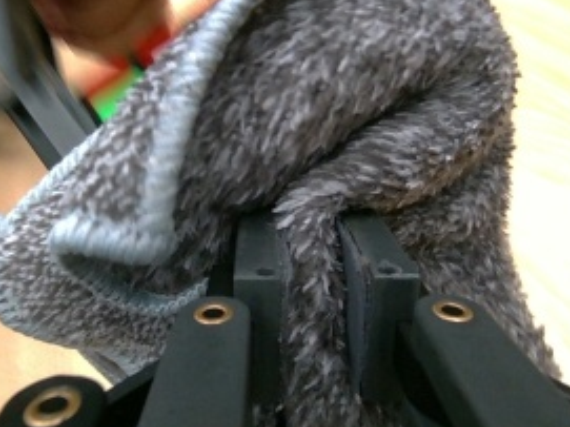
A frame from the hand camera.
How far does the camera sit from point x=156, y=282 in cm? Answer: The camera is 8.4 cm from point x=156, y=282.
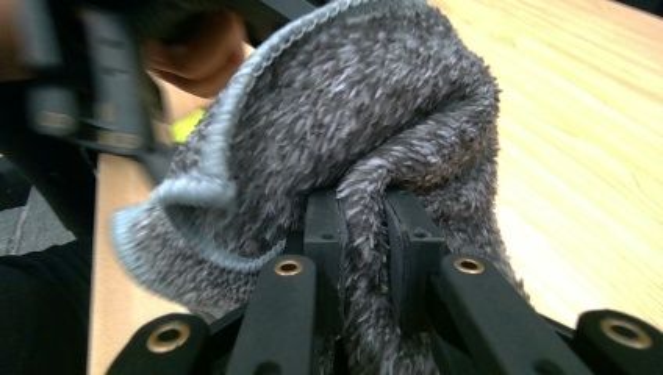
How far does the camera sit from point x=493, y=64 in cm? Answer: The camera is 33.9 cm from point x=493, y=64.
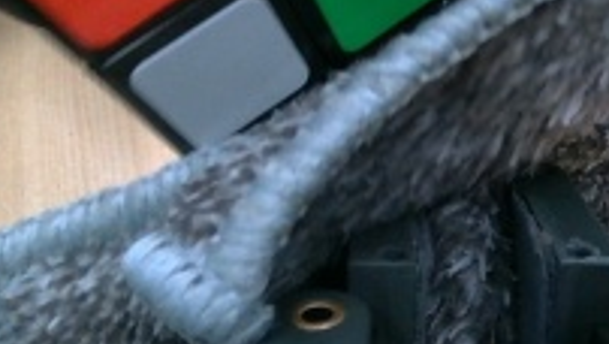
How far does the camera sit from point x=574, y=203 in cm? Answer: The camera is 7.6 cm from point x=574, y=203.
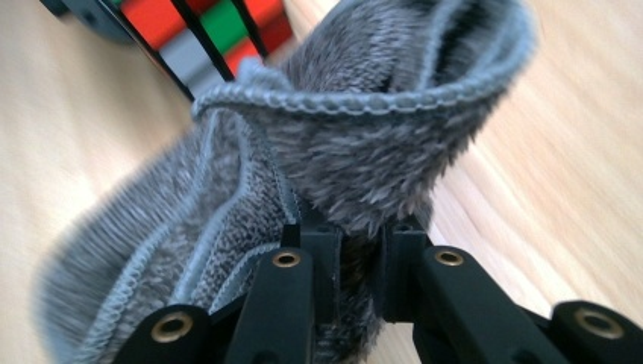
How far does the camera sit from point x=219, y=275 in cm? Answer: The camera is 8.7 cm from point x=219, y=275.
